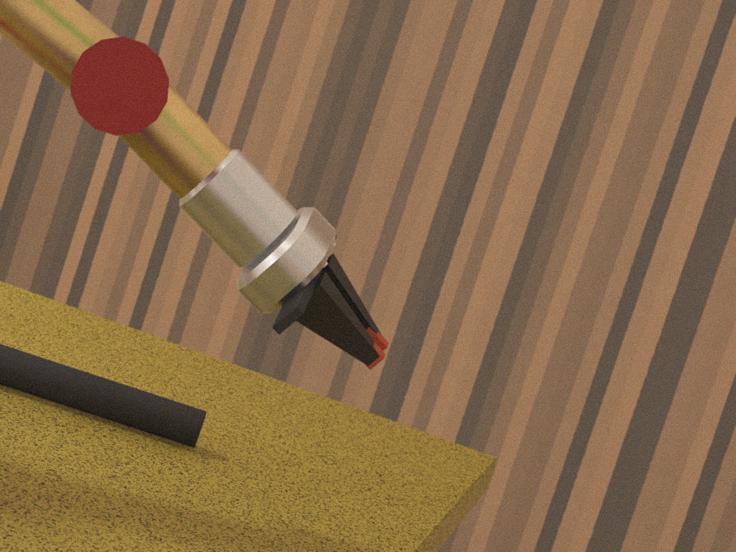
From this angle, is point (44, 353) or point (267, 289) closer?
point (267, 289)

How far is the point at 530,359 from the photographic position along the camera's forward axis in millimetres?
3628

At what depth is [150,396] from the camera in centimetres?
122.4

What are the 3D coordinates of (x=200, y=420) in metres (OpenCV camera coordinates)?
(-0.108, 0.093, 1.220)

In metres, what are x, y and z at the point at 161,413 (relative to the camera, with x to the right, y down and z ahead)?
(-0.133, 0.089, 1.218)

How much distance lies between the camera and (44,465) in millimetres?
1053

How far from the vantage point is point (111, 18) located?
3980 mm

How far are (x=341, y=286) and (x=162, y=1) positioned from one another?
2.916 meters

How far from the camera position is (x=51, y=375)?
121.7 cm

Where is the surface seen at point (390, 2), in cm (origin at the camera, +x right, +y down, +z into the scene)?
(4.5, -54.4, 375.8)

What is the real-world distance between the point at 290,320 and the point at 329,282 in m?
0.057

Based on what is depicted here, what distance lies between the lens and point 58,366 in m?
1.223

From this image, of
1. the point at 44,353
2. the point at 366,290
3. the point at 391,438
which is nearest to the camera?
the point at 44,353

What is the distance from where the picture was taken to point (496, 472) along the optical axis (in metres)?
3.644

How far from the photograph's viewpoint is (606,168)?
3590mm

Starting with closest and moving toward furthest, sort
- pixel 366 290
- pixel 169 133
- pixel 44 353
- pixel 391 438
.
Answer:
1. pixel 169 133
2. pixel 44 353
3. pixel 391 438
4. pixel 366 290

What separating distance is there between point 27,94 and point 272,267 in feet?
10.114

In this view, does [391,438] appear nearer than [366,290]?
Yes

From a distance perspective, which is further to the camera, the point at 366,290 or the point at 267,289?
the point at 366,290

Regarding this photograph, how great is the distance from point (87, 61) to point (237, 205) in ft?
0.380

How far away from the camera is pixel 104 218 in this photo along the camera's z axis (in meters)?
3.968

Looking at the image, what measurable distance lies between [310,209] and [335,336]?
7.7cm

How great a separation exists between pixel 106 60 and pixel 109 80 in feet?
0.036
